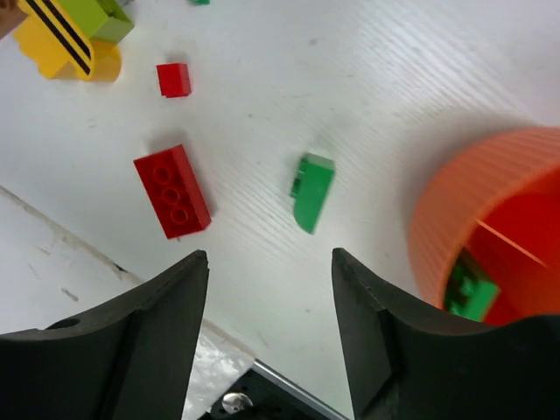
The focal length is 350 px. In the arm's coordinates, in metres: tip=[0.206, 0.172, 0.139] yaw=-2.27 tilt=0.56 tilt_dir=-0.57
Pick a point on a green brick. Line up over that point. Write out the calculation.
Green brick: at (101, 19)
Going straight down, the gripper lands at: (287, 189)
Error right in the image ≈ -0.107 m
Error up in the image ≈ 0.111 m
Image right, in the arm's axes = (cos(yaw), sin(yaw)) = (cos(-2.27), sin(-2.27)) = (-0.644, -0.765)
Image up, in the arm's axes = (-sin(yaw), cos(yaw)) = (0.765, -0.644)
Move = error right · image right + error up · image up = -0.107 · (-0.644, -0.765) + 0.111 · (0.765, -0.644) = (0.154, 0.010) m
Goal = tip + move = (0.206, 0.172) + (0.154, 0.010) = (0.360, 0.182) m
Length of the move = √(0.154² + 0.010²) = 0.154 m
Lined up before moving (within 0.02 m)? 0.154 ≥ 0.02, so no
